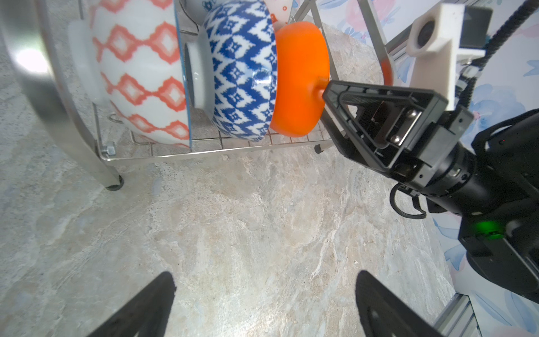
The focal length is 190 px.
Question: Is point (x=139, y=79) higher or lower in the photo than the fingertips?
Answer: higher

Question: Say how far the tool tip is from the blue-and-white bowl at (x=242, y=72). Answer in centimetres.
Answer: 12.3

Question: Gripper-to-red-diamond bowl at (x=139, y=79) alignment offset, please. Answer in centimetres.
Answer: 6.7 left, 8.4 up

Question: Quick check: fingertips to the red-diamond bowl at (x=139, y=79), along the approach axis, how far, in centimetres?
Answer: 4.9

